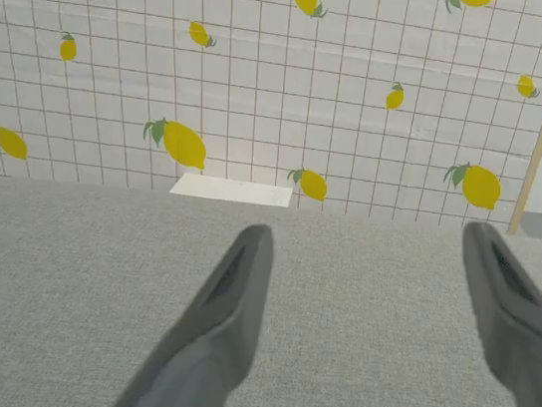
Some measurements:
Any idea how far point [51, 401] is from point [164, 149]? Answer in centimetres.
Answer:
roughly 78.8 cm
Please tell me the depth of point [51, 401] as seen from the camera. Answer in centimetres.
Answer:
roughly 26.1 cm
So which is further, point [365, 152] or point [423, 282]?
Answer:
point [365, 152]
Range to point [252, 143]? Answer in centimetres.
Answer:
roughly 97.9 cm
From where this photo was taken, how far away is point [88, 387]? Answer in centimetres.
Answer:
roughly 27.0 cm
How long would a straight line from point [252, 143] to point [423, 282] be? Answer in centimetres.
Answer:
roughly 65.8 cm
